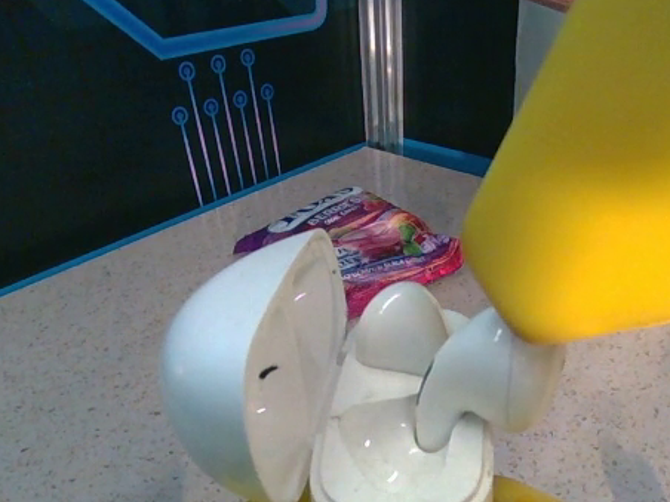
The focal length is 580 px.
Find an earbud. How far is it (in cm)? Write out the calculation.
Pixel: (486, 373)
Edge pixels: (431, 365), (534, 421)
Size in pixels = sqrt((534 - 431)^2 + (421 - 365)^2) = 117 px
Physical size: about 1.4 cm
Distance = focal length * physical size / size in pixels = 580 * 1.4 / 117 = 6.9 cm
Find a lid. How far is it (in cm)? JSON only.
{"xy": [252, 344], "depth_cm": 5.9}
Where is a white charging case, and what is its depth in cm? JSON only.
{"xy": [276, 407], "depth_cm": 6.3}
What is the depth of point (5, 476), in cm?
30.8
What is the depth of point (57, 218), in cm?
51.0
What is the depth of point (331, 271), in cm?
8.9
